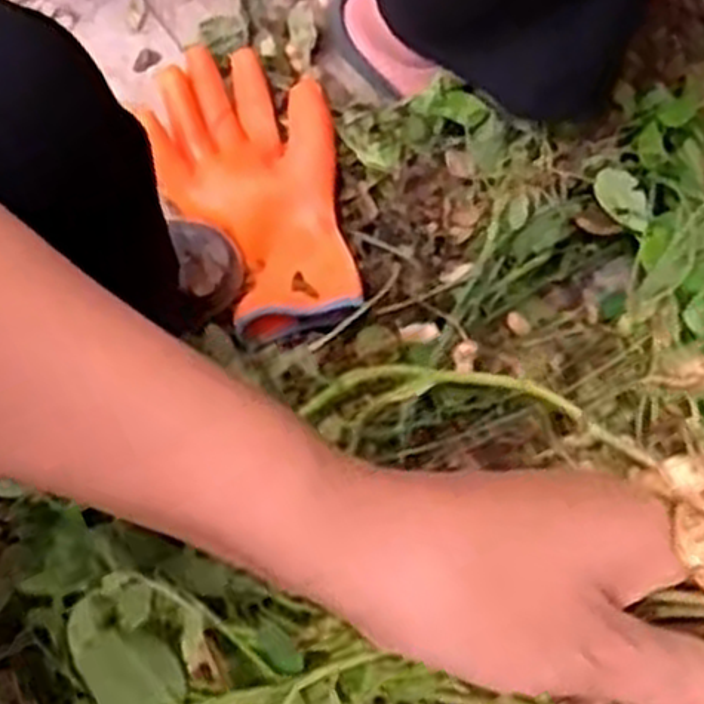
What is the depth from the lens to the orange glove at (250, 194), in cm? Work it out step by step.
Edge pixels: (202, 46), (281, 338)
Actual span parallel to the image plane ≈ 23.0 cm
Apparent span = √((281 − 202)² + (338 − 46)²) = 302 px
Focal length ≈ 1130 px
Distance = focal length × actual span / apparent span = 1130 × 23.0 / 302 = 86.1 cm
